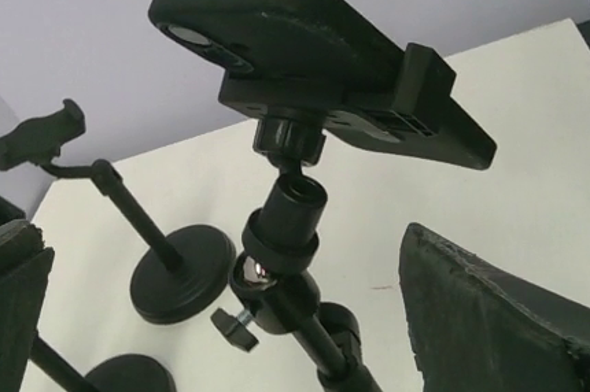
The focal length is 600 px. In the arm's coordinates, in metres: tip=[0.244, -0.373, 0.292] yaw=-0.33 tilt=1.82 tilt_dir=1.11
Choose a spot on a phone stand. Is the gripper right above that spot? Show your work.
Phone stand: at (184, 266)
Going straight down, the gripper lands: below the image
Gap right in the image: about -0.187 m
Gap up in the image: about 0.299 m
Image right, in the arm's axes = (cos(yaw), sin(yaw)) = (cos(-0.33), sin(-0.33)) = (0.946, -0.324)
Image up, in the arm's axes = (-sin(yaw), cos(yaw)) = (0.324, 0.946)
Move = gap right * image right + gap up * image up = -0.187 * (0.946, -0.324) + 0.299 * (0.324, 0.946) = (-0.080, 0.343) m
New position = tip + move = (0.244, -0.373) + (-0.080, 0.343) = (0.164, -0.030) m
Length of the move = sqrt((-0.080)^2 + 0.343^2) = 0.352 m
Lined up (within 0.02 m)? 0.352 >= 0.02, so no
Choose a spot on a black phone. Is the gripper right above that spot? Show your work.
Black phone: at (236, 21)
Going straight down, the gripper lands: below the image
Gap right in the image: about 0.018 m
Gap up in the image: about 0.058 m
Image right, in the arm's axes = (cos(yaw), sin(yaw)) = (cos(-0.33), sin(-0.33)) = (0.946, -0.324)
Image up, in the arm's axes = (-sin(yaw), cos(yaw)) = (0.324, 0.946)
Move = gap right * image right + gap up * image up = 0.018 * (0.946, -0.324) + 0.058 * (0.324, 0.946) = (0.036, 0.049) m
New position = tip + move = (0.244, -0.373) + (0.036, 0.049) = (0.280, -0.324) m
Length of the move = sqrt(0.036^2 + 0.049^2) = 0.061 m
Lined up (within 0.02 m)? 0.061 >= 0.02, so no
